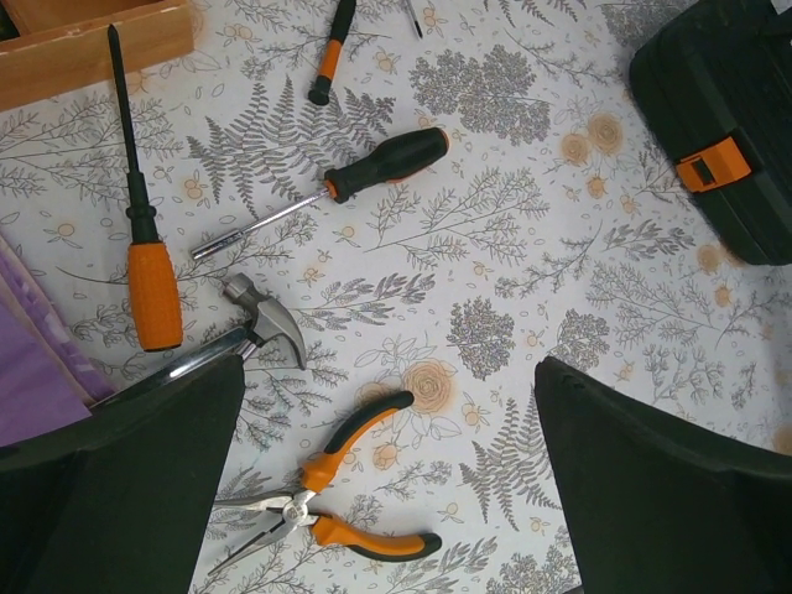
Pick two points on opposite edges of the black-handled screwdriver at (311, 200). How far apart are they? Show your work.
Physical size ≈ 19.4 cm
Edges: (195, 259), (445, 134)
Apparent size = √((445 − 195)² + (259 − 134)²) = 280 px
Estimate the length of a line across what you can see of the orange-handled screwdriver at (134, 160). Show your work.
Physical size ≈ 18.2 cm
Edges: (116, 29), (161, 349)
Apparent size = √((161 − 116)² + (349 − 29)²) = 323 px
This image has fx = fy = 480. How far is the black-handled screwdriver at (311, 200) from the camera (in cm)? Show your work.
Depth = focal length × physical size / apparent size = 480 × 19.4 / 280 = 33.3 cm
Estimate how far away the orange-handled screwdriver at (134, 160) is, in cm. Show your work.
Depth = focal length × physical size / apparent size = 480 × 18.2 / 323 = 27.0 cm
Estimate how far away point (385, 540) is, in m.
0.320
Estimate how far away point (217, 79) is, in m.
0.330
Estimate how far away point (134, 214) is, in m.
0.274
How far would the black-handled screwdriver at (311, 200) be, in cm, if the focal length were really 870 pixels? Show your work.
Depth = focal length × physical size / apparent size = 870 × 19.4 / 280 = 60.3 cm
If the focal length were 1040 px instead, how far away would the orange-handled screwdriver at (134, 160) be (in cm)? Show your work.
Depth = focal length × physical size / apparent size = 1040 × 18.2 / 323 = 58.6 cm
